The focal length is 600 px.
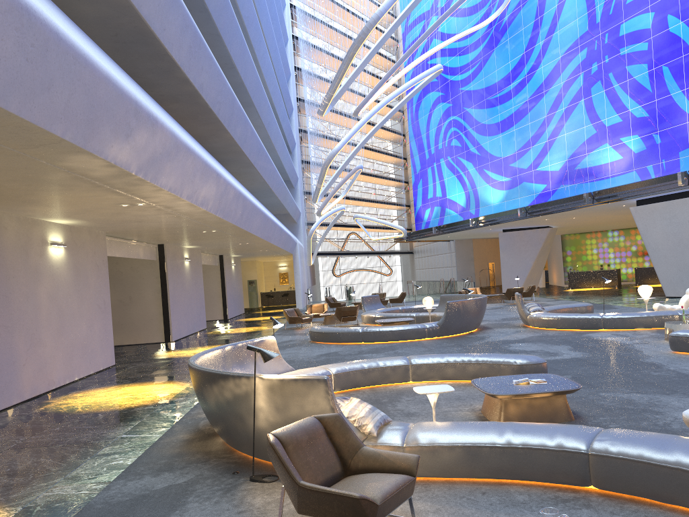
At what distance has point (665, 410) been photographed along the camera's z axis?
7.13 meters

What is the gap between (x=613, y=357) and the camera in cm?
1108

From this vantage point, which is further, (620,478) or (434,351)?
(434,351)

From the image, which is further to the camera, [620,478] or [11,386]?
[11,386]

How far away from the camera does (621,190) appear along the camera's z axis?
24245 millimetres

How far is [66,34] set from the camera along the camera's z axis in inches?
215

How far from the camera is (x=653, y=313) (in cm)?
1480

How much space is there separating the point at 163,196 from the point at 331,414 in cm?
656

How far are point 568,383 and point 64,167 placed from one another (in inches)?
263

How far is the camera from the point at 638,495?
4.53 metres

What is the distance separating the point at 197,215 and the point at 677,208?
19.5m

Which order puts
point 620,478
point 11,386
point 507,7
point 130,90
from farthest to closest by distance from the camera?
point 507,7 > point 11,386 > point 130,90 > point 620,478

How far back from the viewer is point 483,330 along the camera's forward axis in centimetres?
1724

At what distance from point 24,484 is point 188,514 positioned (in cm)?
229

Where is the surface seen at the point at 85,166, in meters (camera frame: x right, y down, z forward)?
(-3.20, -1.39, 7.36)

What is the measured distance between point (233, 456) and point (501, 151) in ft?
104

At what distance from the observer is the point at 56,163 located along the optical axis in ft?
23.2

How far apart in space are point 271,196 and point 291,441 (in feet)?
101

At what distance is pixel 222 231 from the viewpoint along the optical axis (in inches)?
705

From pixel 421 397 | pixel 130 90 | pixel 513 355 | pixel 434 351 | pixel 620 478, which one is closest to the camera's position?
pixel 620 478

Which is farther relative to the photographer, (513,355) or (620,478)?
(513,355)

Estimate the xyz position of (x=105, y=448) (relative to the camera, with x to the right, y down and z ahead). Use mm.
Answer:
(-2908, 2063, 7249)

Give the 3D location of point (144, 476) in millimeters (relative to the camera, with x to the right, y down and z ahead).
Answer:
(-2017, 1995, 6009)
